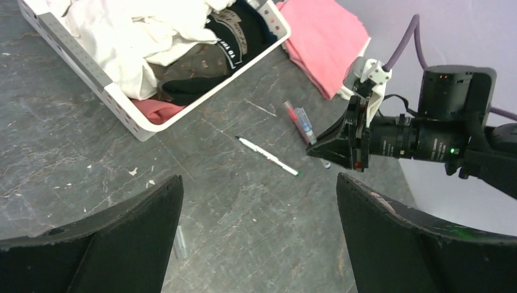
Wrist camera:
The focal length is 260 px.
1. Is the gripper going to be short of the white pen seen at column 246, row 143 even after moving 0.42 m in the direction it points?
no
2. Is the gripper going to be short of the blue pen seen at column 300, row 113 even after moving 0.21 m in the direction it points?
yes
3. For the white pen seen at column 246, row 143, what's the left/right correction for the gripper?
left by 0.022 m
